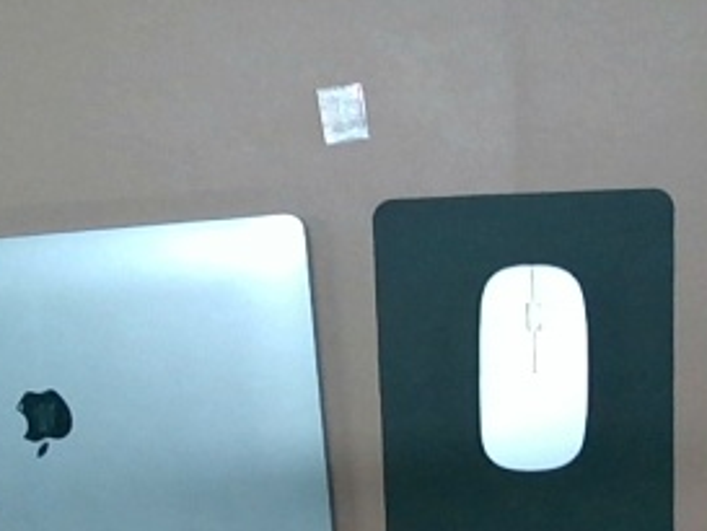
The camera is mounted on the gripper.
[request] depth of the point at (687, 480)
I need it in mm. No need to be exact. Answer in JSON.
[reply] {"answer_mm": 548}
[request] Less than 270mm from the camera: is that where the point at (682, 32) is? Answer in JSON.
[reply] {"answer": false}
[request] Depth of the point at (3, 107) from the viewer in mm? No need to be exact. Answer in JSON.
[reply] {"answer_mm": 564}
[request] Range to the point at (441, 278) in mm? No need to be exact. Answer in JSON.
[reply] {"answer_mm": 552}
